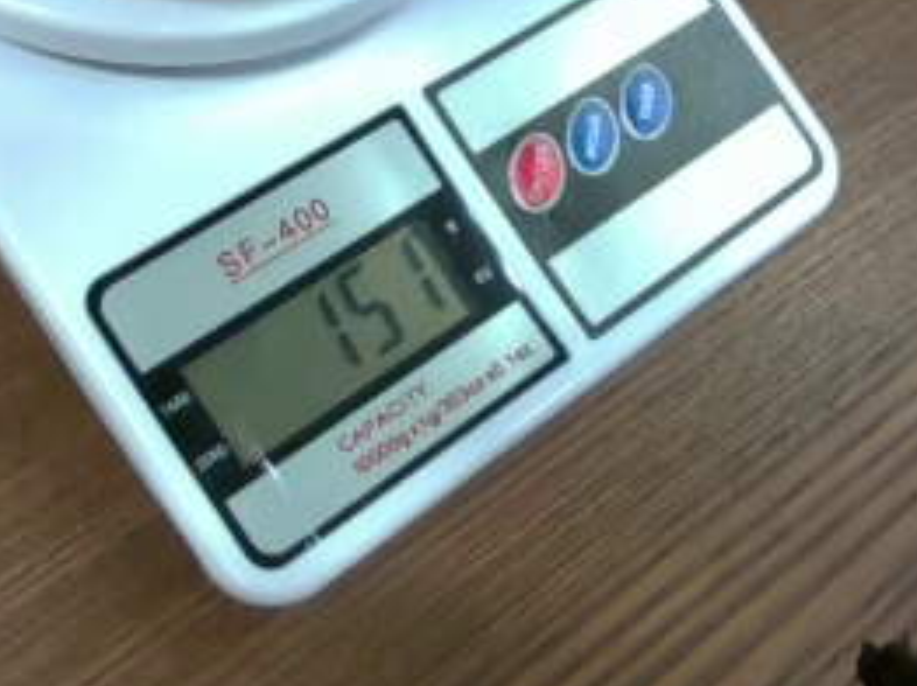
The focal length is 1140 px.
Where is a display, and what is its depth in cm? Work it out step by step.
Position in the image: (376, 309)
Edge pixels: (214, 418), (440, 265)
Apparent span = √((440 − 214)² + (418 − 265)²) = 273 px
True span ≈ 4.9 cm
Depth = focal length × true span ÷ apparent span = 1140 × 4.9 ÷ 273 = 20.5 cm
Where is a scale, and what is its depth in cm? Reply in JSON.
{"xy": [369, 162], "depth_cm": 20.5}
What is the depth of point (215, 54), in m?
0.197
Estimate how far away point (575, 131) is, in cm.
21.8
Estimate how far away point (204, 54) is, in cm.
19.6
